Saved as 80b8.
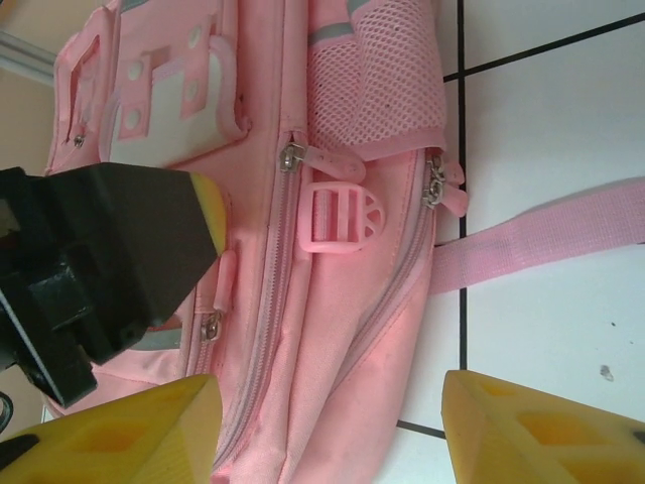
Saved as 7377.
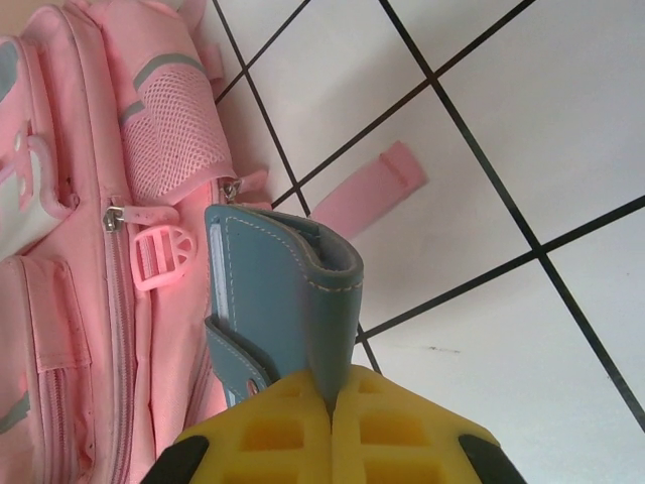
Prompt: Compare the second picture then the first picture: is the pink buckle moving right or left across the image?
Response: Right.

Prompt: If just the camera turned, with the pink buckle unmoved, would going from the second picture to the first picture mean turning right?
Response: No.

